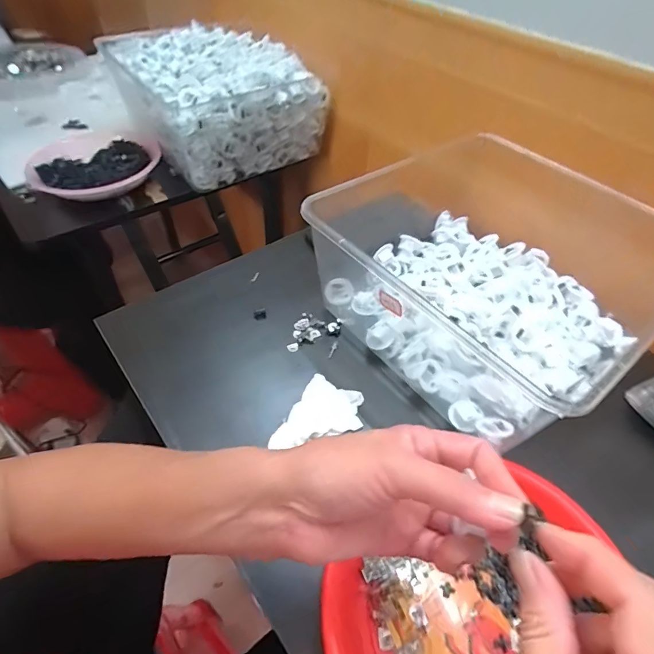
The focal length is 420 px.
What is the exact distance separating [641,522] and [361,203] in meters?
0.533

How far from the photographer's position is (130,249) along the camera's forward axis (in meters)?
1.174

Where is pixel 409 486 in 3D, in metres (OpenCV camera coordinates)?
(0.039, 0.075, 0.197)

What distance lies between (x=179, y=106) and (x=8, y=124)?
0.434 m

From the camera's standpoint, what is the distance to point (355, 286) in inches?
19.58

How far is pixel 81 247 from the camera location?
2.936ft

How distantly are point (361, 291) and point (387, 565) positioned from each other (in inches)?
11.18

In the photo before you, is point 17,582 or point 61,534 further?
point 17,582

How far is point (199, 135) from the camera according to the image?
596mm

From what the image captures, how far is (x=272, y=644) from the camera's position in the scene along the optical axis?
0.471m

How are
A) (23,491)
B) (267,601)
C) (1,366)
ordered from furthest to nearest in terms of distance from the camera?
(1,366)
(267,601)
(23,491)

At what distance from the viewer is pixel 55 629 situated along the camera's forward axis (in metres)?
0.436

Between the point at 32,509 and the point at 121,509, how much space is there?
59 mm

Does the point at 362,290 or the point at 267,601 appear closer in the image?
the point at 267,601

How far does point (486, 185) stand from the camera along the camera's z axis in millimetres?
586

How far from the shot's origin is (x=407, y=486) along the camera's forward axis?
198 millimetres

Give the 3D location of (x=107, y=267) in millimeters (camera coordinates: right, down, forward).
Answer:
(-488, -132, 934)

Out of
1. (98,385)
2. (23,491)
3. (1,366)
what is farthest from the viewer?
(98,385)

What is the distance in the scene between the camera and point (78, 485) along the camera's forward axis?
260 millimetres

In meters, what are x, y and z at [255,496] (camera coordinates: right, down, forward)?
(-0.037, 0.087, 0.215)

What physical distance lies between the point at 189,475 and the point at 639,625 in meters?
0.212

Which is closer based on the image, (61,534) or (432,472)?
(432,472)

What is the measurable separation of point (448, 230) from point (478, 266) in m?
0.085
